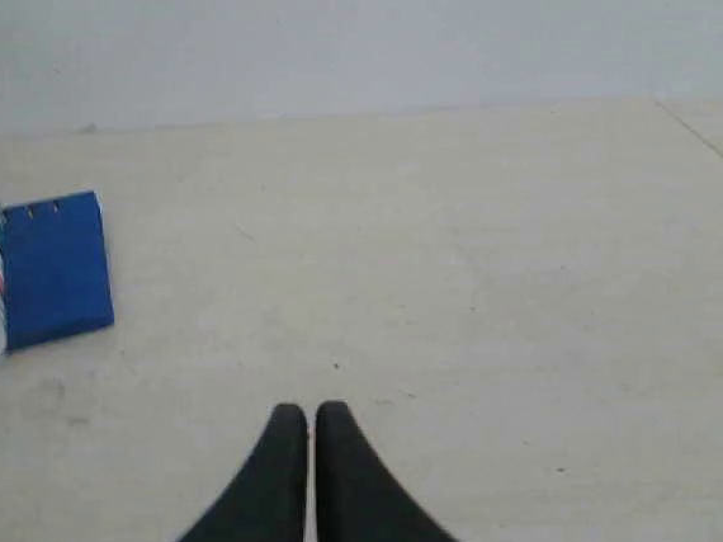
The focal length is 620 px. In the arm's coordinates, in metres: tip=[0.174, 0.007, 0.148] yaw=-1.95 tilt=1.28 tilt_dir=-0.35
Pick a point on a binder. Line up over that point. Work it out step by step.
Binder: pixel (57, 267)
Where the gripper would land: below the picture
Offset right in the picture ≈ -0.194 m
Offset up in the picture ≈ 0.284 m
Picture right, in the arm's axes = (cos(yaw), sin(yaw)) = (cos(-1.95), sin(-1.95)) = (-0.370, -0.929)
Picture up, in the arm's axes = (-sin(yaw), cos(yaw)) = (0.929, -0.370)
Move = offset right × picture right + offset up × picture up = -0.194 × (-0.370, -0.929) + 0.284 × (0.929, -0.370) = (0.336, 0.075) m
New position = tip + move = (0.174, 0.007) + (0.336, 0.075) = (0.510, 0.082) m
Length of the move = √(0.336² + 0.075²) = 0.344 m
Lined up before the move (within 0.02 m)? 0.344 ≥ 0.02, so no
